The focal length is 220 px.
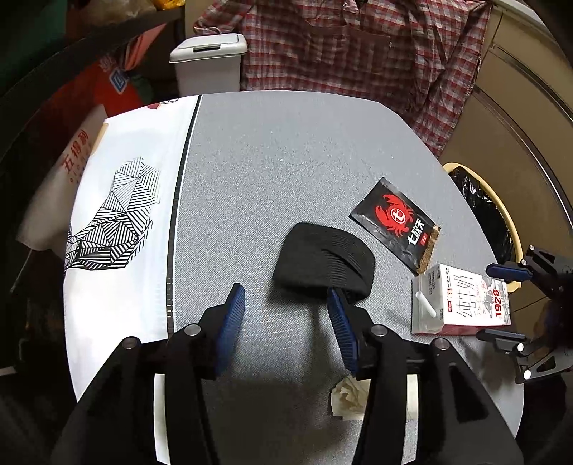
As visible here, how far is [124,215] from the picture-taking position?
0.502 feet

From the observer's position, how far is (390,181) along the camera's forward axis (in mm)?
225

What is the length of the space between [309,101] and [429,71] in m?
0.465

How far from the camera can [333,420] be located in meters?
0.105

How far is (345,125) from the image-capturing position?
0.880 ft

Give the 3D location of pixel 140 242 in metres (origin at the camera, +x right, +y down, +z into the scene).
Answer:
(-0.113, 0.008, 0.144)

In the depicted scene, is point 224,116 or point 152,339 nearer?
point 152,339

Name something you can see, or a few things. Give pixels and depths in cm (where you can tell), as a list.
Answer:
- white lidded bin (210, 60): 37.4 cm
- hanging plaid shirt (358, 53): 52.5 cm
- white patterned cloth (118, 200): 15.9 cm
- black elastic band (322, 260)
- grey table (286, 161): 21.3 cm

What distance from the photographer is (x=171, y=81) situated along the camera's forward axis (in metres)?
0.536

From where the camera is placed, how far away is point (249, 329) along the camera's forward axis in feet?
0.431

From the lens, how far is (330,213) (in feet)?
0.617

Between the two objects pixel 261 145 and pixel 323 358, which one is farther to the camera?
pixel 261 145

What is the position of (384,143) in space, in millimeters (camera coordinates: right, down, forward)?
(134, -123, 264)

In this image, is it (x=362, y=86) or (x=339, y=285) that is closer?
(x=339, y=285)

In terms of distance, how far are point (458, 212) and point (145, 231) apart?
344mm

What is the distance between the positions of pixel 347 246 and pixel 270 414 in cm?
12.2

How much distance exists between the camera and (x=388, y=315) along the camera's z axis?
0.148 metres

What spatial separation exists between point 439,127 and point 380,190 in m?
0.555
